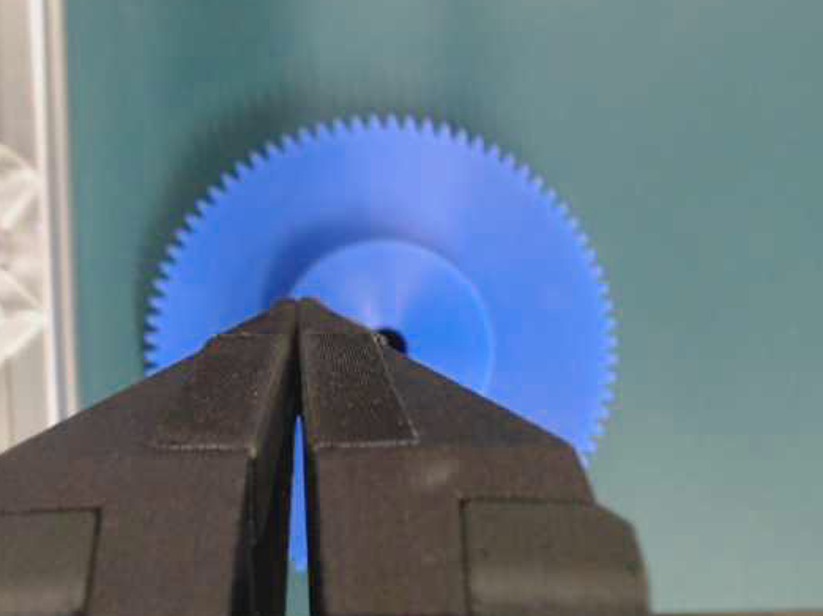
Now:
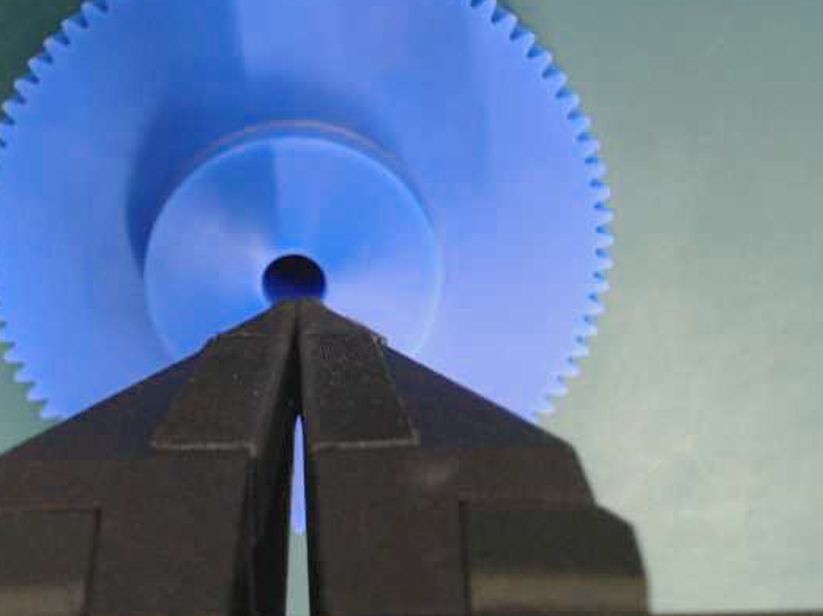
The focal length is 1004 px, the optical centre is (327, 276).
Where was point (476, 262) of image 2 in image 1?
[517, 352]
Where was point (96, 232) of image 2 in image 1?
[238, 315]
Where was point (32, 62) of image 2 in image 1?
[209, 192]
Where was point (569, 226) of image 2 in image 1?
[584, 328]
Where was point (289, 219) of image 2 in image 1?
[384, 302]
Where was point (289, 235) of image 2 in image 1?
[384, 313]
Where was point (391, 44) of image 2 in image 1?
[457, 192]
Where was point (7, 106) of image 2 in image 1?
[187, 221]
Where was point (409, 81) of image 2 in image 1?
[468, 217]
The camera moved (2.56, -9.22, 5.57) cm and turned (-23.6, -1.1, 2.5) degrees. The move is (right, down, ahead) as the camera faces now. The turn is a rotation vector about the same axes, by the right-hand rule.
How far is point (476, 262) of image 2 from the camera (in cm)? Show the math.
In image 1: (517, 352)
Lens distortion: small
With the camera's turn undone = (517, 352) rotated by (23.6, 1.1, -2.5) degrees = (543, -85)
Shift in y = -85 − 262 = -347 px
Pixels from centre = -85 − 276 = -361 px
Depth = (focal length × move down − pixels from centre × move ahead) ÷ shift = (1004 × (-9.22) − (-361) × 5.57) ÷ (-347) = (-9256.88 − (-2010.77)) ÷ (-347) = -7246.11 ÷ (-347) = 20.9 cm
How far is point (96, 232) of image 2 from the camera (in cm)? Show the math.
In image 1: (238, 315)
Lens distortion: small
With the camera's turn undone = (238, 315) rotated by (23.6, 1.1, -2.5) degrees = (244, -113)
Shift in y = -113 − 232 = -345 px
Pixels from centre = -113 − 276 = -389 px
Depth = (focal length × move down − pixels from centre × move ahead) ÷ shift = (1004 × (-9.22) − (-389) × 5.57) ÷ (-345) = (-9256.88 − (-2166.73)) ÷ (-345) = -7090.15 ÷ (-345) = 20.6 cm
